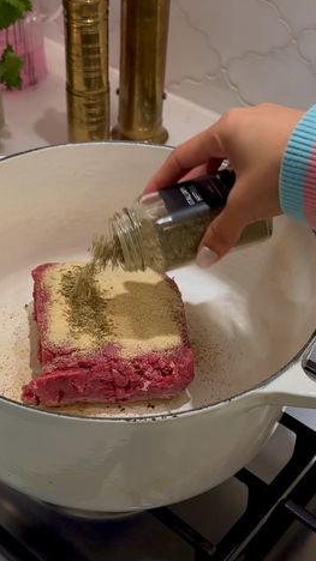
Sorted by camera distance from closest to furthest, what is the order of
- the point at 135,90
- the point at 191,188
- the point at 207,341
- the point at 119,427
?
the point at 119,427 < the point at 191,188 < the point at 207,341 < the point at 135,90

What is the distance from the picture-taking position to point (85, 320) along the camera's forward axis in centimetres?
62

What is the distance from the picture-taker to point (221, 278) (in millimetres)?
741

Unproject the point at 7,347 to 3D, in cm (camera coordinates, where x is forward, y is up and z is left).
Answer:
(67, -6, 13)

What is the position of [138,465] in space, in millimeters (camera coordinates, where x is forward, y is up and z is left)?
(440, -108, 11)

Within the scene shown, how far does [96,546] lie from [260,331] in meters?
0.25

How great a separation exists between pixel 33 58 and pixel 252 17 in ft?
0.95

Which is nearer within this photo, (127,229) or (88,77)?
(127,229)

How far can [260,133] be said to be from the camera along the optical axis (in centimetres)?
55

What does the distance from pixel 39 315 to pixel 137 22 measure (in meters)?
0.34

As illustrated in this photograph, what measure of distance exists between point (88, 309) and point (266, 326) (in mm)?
165

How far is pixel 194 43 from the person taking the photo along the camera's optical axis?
0.90 metres

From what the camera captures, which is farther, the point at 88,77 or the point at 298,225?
the point at 88,77

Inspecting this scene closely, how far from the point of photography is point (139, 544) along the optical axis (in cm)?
54

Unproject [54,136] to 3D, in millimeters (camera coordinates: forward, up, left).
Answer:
(920, 172, 123)

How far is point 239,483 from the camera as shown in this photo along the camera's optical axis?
23.2 inches

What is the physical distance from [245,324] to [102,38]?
325mm

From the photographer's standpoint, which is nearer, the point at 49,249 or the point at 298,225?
the point at 298,225

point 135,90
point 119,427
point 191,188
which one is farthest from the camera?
point 135,90

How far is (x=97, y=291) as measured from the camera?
645 millimetres

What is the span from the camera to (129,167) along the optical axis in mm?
690

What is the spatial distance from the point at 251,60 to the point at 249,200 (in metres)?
0.38

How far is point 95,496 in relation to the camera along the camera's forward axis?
1.54 ft
